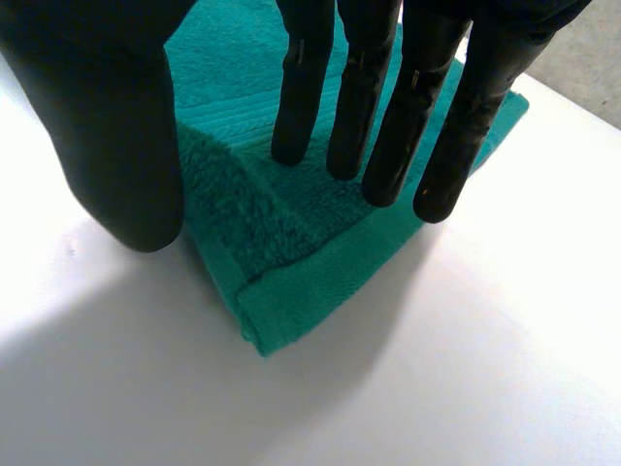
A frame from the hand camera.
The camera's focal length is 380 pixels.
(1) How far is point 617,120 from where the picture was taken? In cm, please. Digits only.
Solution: 52.6
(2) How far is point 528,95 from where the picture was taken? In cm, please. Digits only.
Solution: 47.0
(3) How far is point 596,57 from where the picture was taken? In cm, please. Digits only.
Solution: 51.3
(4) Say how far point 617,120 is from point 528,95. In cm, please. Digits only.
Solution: 16.7
